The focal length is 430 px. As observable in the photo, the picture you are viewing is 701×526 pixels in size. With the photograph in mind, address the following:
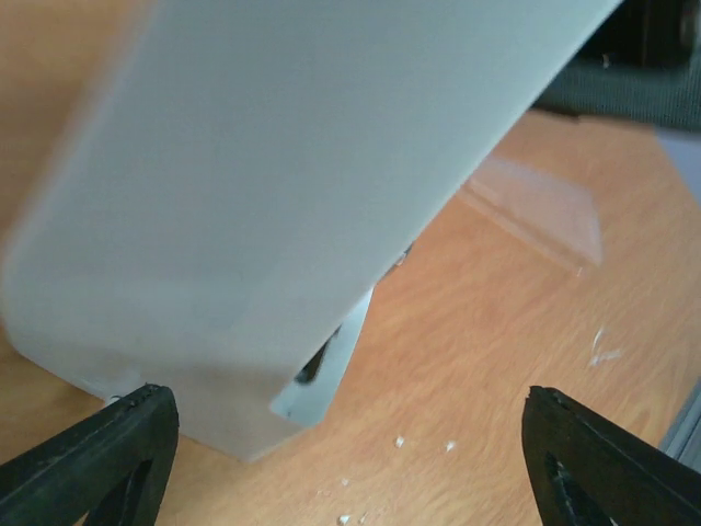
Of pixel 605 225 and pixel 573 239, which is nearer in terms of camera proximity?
pixel 573 239

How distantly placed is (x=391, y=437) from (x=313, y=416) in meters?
0.092

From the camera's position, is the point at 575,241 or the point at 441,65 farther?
the point at 575,241

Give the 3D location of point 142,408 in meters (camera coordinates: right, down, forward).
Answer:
(-0.039, 0.028, 0.081)

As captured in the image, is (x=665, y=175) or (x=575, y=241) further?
(x=665, y=175)

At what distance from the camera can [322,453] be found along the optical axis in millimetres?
186

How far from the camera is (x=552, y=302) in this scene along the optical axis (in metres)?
0.310

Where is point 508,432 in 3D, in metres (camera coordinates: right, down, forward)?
(0.092, 0.098, 0.242)

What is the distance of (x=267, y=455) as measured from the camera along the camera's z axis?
0.574 ft

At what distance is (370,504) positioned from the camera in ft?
0.615

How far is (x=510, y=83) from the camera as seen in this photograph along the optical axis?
0.063m

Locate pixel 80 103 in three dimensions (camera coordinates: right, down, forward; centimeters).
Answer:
(-12.1, -7.1, 19.3)

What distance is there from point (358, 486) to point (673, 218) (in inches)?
19.47

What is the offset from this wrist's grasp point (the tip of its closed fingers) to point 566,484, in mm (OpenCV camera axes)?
(41, 8, -16)

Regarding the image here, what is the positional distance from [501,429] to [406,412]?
0.065 meters

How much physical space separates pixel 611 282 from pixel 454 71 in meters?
0.368

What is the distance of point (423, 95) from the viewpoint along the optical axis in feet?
0.219

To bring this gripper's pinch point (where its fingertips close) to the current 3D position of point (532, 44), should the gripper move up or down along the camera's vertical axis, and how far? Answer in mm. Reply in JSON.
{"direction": "up", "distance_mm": 64}

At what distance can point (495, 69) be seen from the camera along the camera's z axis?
0.063m

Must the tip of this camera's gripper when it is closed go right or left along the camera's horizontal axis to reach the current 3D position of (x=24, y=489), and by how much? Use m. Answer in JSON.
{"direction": "left", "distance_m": 0.042}

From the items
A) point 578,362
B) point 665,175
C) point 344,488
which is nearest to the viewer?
point 344,488

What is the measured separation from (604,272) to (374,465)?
0.279m

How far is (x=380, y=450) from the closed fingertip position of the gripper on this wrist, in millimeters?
119

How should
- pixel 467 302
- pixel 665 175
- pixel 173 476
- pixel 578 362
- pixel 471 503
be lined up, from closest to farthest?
pixel 173 476 → pixel 471 503 → pixel 467 302 → pixel 578 362 → pixel 665 175

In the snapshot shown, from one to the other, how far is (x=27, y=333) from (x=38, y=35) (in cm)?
15.0

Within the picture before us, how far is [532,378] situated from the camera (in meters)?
0.269

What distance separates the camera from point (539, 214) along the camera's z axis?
34.7 centimetres
